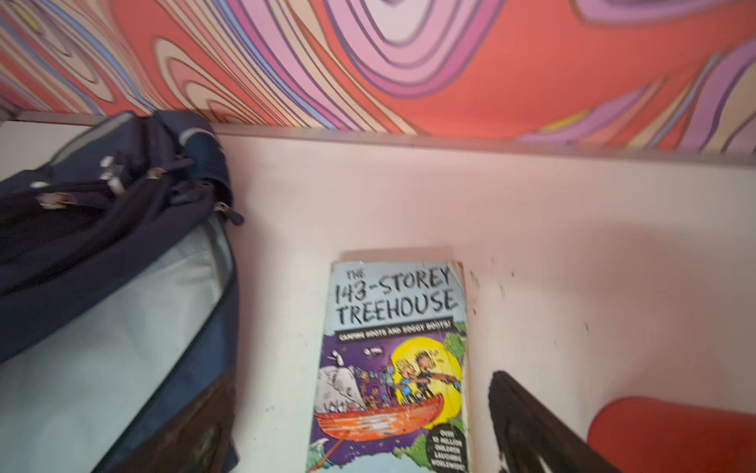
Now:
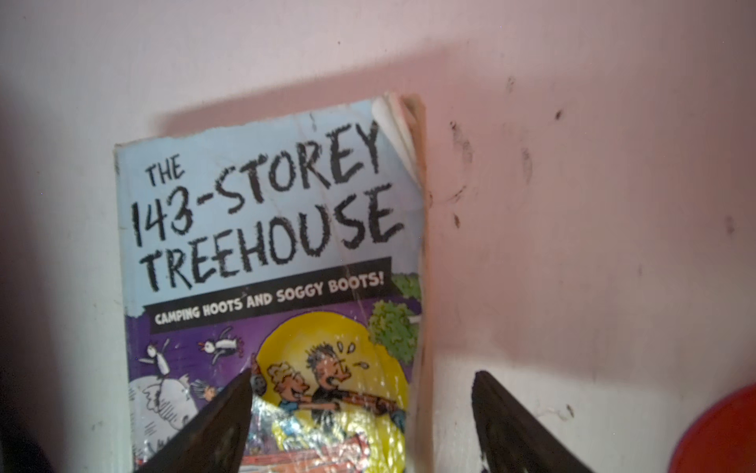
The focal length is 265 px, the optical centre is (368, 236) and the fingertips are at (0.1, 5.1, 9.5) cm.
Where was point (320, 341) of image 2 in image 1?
[421, 349]
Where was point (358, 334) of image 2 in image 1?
[439, 347]
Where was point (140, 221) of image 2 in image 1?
[339, 292]
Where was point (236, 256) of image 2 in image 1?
[384, 311]
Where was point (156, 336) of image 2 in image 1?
[338, 346]
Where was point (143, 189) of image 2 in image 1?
[343, 280]
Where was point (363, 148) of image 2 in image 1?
[442, 275]
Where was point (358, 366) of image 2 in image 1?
[439, 361]
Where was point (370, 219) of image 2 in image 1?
[444, 301]
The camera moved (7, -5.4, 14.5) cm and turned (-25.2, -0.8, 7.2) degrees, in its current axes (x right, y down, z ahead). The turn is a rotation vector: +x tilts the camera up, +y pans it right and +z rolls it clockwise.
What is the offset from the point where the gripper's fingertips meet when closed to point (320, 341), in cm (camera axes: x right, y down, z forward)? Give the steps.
Same point in image 1: (421, 349)
Lens distortion: small
Without the rotation = (421, 349) rotated by (25.2, 0.8, -7.2) degrees = (426, 220)
Parallax in y = 220 − 341 = -121 px
Pixels from centre = 220 − 236 = -16 px
Depth = (focal length × move down − pixels from centre × move ahead) / parallax = (265 × (-5.4) − (-16) × 14.5) / (-121) = (-1431 − (-232)) / (-121) = -1199 / (-121) = 9.9 cm
Right of the camera ≈ -1.8 cm
Down from the camera ≈ 3.6 cm
From the fingertips = (right, down, depth) − fingertips = (-1.8, 3.6, 9.9) − (0.1, 5.1, 9.5) = (-1.9, -1.5, 0.4) cm
Between the fingers? maybe
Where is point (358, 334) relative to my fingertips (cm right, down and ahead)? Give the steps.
Same point in image 1: (439, 347)
Lens distortion: small, but non-square pixels can throw off triangulation
Estimated depth ≈ 9.0 cm
Right of the camera ≈ -0.3 cm
Down from the camera ≈ 3.1 cm
From the fingertips = (right, down, depth) − fingertips = (-0.3, 3.1, 9.0) − (0.1, 5.1, 9.5) = (-0.4, -2.0, -0.5) cm
Between the fingers? no
